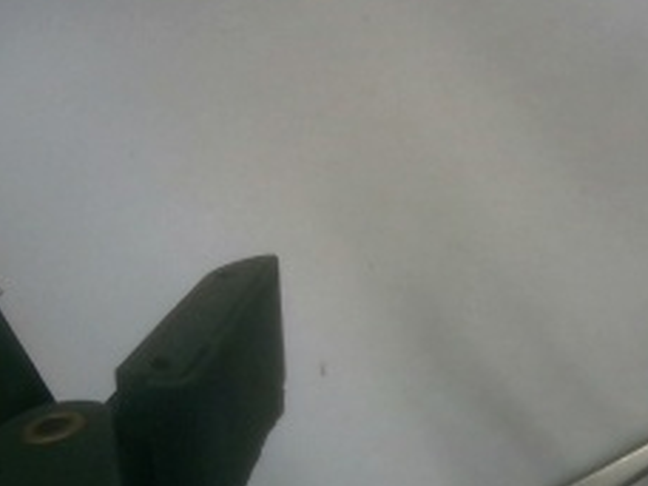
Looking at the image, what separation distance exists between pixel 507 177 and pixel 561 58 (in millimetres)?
45

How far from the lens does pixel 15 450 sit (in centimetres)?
6.6

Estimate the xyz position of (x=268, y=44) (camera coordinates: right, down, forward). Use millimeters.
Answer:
(-17, -64, 204)

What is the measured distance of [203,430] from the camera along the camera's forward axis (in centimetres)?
7.0

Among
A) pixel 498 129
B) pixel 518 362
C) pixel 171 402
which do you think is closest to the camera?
pixel 171 402

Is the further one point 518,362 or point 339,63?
point 339,63

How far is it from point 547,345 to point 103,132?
14.9 cm

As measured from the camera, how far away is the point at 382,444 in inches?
6.43

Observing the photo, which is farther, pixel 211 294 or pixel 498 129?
pixel 498 129

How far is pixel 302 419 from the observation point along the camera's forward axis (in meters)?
0.169

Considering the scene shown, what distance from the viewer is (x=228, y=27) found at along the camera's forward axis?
0.684ft

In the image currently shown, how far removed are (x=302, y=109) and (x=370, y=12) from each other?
0.041 metres

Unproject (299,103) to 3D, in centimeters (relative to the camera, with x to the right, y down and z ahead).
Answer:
(-0.7, -4.3, 19.7)

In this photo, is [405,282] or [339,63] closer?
[405,282]

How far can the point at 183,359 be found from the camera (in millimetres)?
72

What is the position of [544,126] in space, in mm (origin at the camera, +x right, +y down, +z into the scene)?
(68, -36, 182)

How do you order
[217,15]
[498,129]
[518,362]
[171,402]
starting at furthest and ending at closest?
[217,15] → [498,129] → [518,362] → [171,402]

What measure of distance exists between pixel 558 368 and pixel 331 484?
0.225 ft

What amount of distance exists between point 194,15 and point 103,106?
4.2 centimetres

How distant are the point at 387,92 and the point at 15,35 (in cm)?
12.4

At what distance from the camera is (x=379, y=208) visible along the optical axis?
183 mm

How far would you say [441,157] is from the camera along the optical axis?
18.4cm

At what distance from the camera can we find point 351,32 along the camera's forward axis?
0.661 ft
